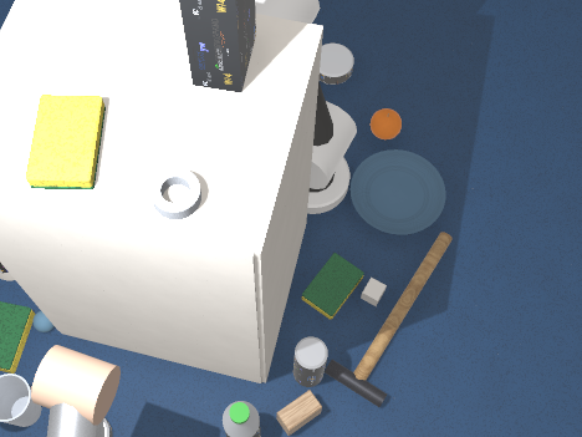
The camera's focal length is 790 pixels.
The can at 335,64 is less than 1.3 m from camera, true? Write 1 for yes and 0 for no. 0
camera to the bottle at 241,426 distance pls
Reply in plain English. The z-distance from the camera to the bottle at 241,426 is 1.20 m.
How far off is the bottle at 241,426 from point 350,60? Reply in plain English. Going straight from point 350,60 to the bottle at 241,426 covers 0.80 m.
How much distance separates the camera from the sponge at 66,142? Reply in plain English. The depth of the sponge at 66,142 is 0.87 m.
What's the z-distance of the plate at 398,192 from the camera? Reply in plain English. Along the camera's viewing axis, the plate at 398,192 is 1.54 m out.
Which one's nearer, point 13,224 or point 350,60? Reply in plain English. Of point 350,60 and point 13,224, the one nearer the lens is point 13,224.
